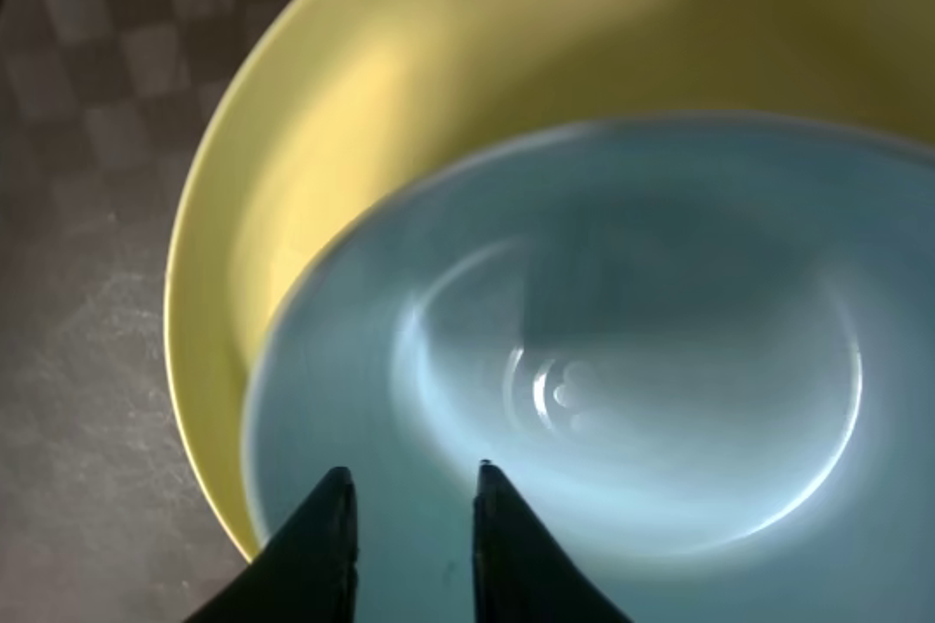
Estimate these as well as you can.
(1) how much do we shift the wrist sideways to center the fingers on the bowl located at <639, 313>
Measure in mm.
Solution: 53 mm right
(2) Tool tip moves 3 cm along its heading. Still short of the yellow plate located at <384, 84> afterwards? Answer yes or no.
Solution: yes
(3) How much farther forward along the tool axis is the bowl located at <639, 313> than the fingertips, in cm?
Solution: roughly 4.6 cm
